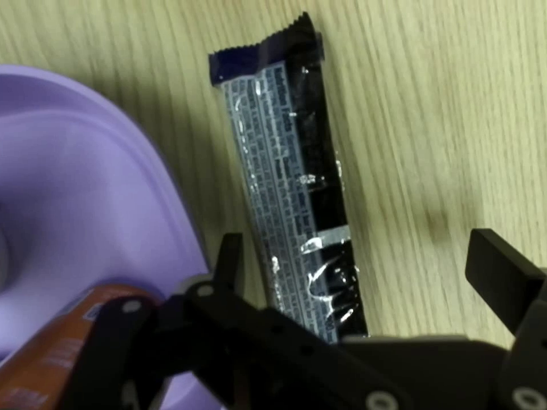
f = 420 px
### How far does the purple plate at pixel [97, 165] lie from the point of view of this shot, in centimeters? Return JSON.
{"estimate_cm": 17.9}

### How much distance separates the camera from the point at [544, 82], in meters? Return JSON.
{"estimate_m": 0.162}

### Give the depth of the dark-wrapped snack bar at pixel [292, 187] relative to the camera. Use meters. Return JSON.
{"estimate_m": 0.158}

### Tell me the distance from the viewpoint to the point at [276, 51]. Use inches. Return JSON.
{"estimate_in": 6.2}

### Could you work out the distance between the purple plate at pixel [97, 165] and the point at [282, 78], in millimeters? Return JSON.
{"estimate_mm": 88}

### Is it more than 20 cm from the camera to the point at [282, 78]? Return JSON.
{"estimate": false}

